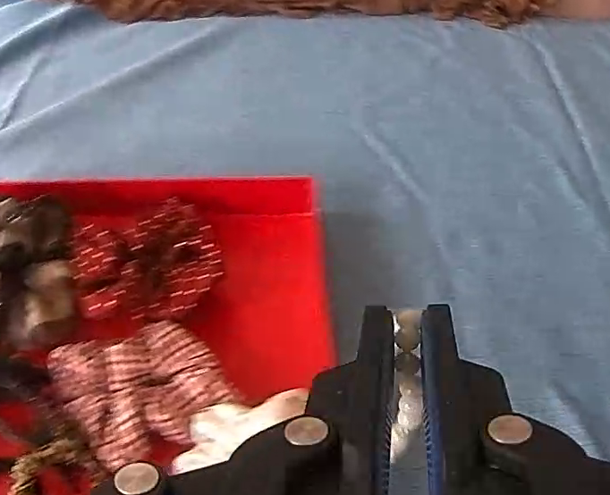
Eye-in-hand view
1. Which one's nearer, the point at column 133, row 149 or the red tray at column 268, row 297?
The red tray at column 268, row 297
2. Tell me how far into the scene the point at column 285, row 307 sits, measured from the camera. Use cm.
About 32.4 centimeters
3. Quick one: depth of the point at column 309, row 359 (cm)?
About 30.5 centimeters
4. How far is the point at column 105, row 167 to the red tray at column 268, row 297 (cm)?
About 16.3 centimeters
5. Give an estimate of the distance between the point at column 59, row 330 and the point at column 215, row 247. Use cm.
About 10.4 centimeters
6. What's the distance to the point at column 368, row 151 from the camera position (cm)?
About 40.2 centimeters
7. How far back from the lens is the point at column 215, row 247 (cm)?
About 31.6 centimeters
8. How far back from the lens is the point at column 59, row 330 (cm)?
About 28.9 centimeters
